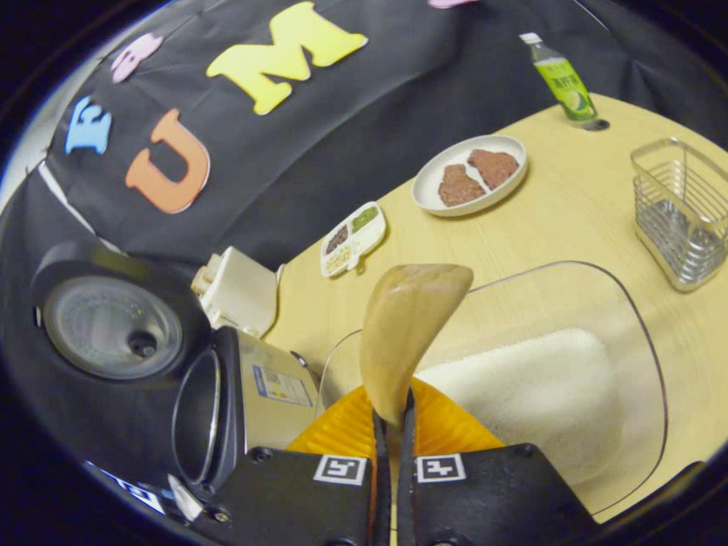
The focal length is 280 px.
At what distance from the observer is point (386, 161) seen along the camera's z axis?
1.983 ft

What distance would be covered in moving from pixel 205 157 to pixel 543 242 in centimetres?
76.6

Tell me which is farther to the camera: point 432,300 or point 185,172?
point 185,172

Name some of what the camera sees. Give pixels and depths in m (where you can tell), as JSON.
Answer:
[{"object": "wire chopstick holder", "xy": [683, 214]}, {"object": "white box", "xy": [238, 290], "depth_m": 0.497}, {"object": "rice cooker", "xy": [227, 404]}, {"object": "small divided dish", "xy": [351, 238], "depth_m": 0.521}, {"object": "wooden spoon", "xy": [404, 323], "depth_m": 0.087}, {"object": "wooden table", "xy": [574, 192], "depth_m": 0.244}]

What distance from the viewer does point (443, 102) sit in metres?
0.488

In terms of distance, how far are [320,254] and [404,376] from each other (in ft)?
1.730

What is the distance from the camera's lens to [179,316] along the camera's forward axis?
231mm

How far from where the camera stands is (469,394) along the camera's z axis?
0.214 metres

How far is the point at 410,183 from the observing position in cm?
51.8

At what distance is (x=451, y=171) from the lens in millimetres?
424

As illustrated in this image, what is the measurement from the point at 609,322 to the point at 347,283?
0.388 meters

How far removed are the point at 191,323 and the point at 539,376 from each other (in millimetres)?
343

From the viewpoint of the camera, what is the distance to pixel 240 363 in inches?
8.95

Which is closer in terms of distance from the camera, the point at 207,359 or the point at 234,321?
the point at 207,359

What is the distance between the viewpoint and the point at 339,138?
567mm

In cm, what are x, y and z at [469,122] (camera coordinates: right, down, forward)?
(24.0, -41.0, 51.6)

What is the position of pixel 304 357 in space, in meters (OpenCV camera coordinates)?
(-0.102, 0.159, 0.426)

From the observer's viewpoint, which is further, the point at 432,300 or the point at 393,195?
the point at 393,195
